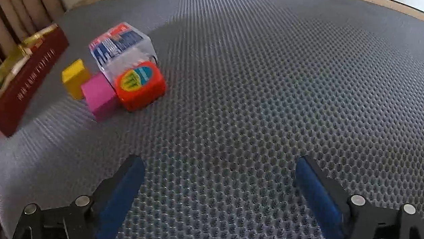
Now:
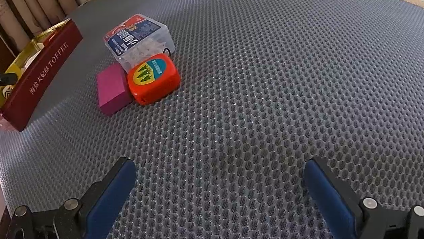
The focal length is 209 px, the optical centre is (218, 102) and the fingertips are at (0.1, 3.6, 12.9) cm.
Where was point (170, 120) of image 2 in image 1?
[157, 125]
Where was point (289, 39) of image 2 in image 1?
[271, 47]
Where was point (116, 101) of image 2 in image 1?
[105, 107]
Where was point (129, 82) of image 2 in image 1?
[117, 88]
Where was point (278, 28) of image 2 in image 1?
[261, 36]
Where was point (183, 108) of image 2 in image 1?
[169, 114]
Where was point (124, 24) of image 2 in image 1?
[110, 33]
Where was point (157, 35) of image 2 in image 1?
[141, 46]
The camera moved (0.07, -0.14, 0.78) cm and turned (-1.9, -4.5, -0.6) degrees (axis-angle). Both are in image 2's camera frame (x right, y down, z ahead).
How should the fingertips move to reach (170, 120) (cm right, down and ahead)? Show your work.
In image 1: (157, 125)
Lens distortion: small
Without the rotation = (157, 125) rotated by (1.9, 4.5, 0.6) degrees = (174, 117)
Disparity in x = 174 - 170 = 4 px, too small to triangulate
Depth ≈ 15.9 cm
Right of the camera = (x - centre x) × depth / focal length = (170 - 218) × 15.9 / 209 = -3.7 cm
Down from the camera = (y - centre y) × depth / focal length = (120 - 102) × 15.9 / 209 = 1.4 cm
From the fingertips = (right, down, depth) - fingertips = (-3.7, 1.4, 15.9) - (0.1, 3.6, 12.9) = (-3.8, -2.2, 3.0) cm
Between the fingers? no
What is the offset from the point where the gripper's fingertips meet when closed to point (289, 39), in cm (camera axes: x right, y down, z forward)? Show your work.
In image 1: (271, 47)
Lens distortion: small
Without the rotation = (271, 47) rotated by (1.9, 4.5, 0.6) degrees = (290, 39)
Disparity in x = 290 - 289 = 1 px, too small to triangulate
Depth ≈ 18.9 cm
Right of the camera ≈ 6.9 cm
Down from the camera ≈ -6.1 cm
From the fingertips = (right, down, depth) - fingertips = (6.9, -6.1, 18.9) - (0.1, 3.6, 12.9) = (6.8, -9.7, 6.0) cm
Between the fingers? no
